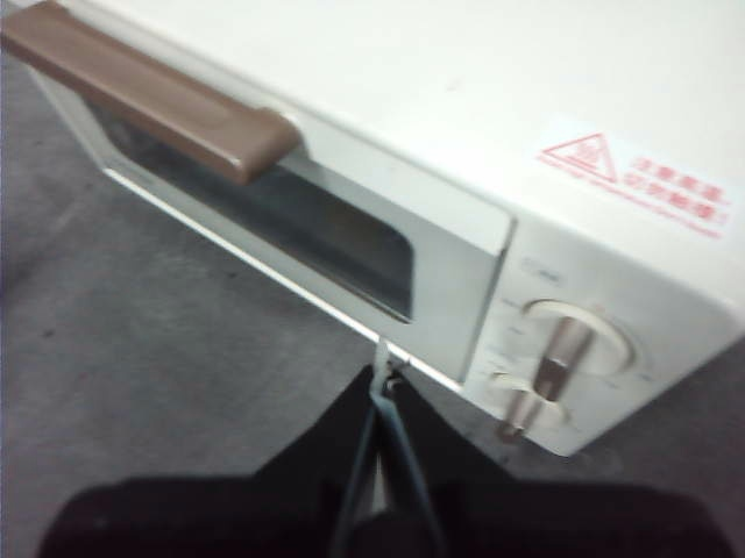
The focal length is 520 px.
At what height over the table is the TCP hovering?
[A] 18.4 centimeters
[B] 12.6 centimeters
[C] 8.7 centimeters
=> A
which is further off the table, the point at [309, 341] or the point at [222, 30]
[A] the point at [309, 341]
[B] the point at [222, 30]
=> B
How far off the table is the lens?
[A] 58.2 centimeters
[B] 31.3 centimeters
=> B
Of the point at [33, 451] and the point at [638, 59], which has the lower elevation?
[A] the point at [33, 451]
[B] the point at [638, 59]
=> A
